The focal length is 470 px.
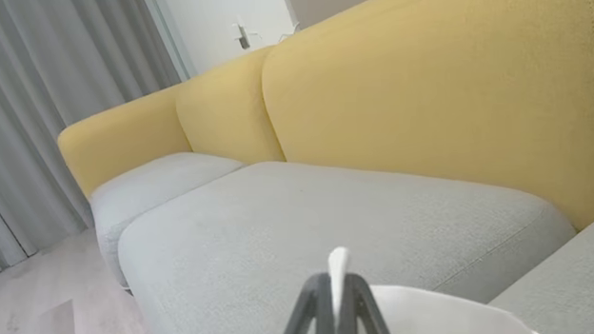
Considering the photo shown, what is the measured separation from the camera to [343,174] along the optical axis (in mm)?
1032

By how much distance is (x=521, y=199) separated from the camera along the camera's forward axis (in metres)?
0.648

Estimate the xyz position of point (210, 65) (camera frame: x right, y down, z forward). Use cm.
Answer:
(-47.9, -56.2, 280.4)

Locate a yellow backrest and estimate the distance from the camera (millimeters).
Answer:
[487,59], 718 millimeters

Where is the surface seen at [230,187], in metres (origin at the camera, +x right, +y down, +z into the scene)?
(-0.167, 0.056, 1.214)

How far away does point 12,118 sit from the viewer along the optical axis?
3.119 metres

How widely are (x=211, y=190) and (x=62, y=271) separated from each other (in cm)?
165.7

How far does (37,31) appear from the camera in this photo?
316.8 cm

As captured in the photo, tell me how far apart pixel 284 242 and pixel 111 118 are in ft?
6.733

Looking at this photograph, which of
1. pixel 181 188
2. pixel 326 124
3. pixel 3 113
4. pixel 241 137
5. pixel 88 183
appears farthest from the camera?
pixel 3 113

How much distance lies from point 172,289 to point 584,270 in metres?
0.610

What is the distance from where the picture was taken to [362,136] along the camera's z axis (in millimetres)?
1108

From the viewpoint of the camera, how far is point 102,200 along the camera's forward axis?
1990 mm

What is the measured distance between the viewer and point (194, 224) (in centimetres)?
101.5

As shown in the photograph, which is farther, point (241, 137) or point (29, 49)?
point (29, 49)

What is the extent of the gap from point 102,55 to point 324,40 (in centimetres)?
258.5

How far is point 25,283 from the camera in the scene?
99.42 inches

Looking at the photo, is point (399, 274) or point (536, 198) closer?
point (399, 274)
